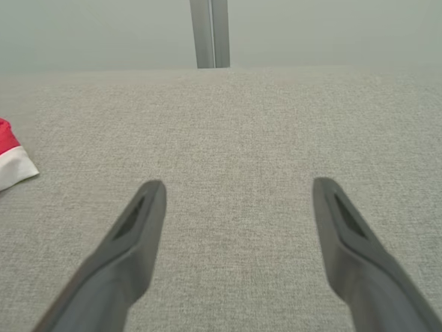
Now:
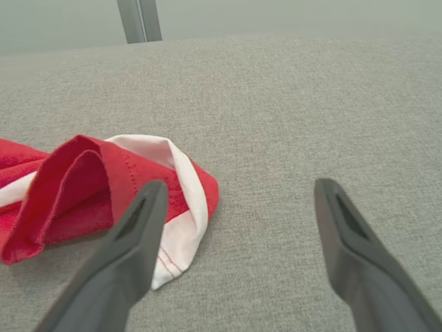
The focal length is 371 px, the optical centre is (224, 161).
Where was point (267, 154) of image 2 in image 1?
[359, 195]
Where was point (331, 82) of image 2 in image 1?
[420, 125]
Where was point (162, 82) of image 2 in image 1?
[247, 111]
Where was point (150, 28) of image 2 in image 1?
[221, 54]
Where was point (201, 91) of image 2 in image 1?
[287, 123]
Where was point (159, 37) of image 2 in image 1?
[228, 63]
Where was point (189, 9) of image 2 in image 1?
[259, 35]
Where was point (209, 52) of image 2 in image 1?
[290, 83]
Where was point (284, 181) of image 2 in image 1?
[379, 227]
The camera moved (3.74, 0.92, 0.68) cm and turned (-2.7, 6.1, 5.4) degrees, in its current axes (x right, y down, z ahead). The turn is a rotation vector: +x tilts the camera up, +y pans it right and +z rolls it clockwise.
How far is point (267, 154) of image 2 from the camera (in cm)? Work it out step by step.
Match in image 1: (359, 195)
Lens distortion: small
Without the rotation = (359, 195) rotated by (2.7, -6.1, -5.4) degrees = (317, 166)
Shift in x = 317 − 267 = 50 px
Pixels from centre = 317 − 224 = 93 px
Depth = (focal length × move right − pixels from centre × move ahead) ÷ shift = (371 × 3.74 − 93 × 0.68) ÷ 50 = (1387.54 − 63.24) ÷ 50 = 1324.3 ÷ 50 = 26.5 cm
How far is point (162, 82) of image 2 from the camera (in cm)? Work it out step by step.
Match in image 1: (247, 111)
Lens distortion: small
Without the rotation = (247, 111) rotated by (2.7, -6.1, -5.4) degrees = (202, 93)
Shift in x = 202 − 162 = 40 px
Pixels from centre = 202 − 224 = -22 px
Depth = (focal length × move right − pixels from centre × move ahead) ÷ shift = (371 × 3.74 − (-22) × 0.68) ÷ 40 = (1387.54 − (-14.96)) ÷ 40 = 1402.5 ÷ 40 = 35.1 cm
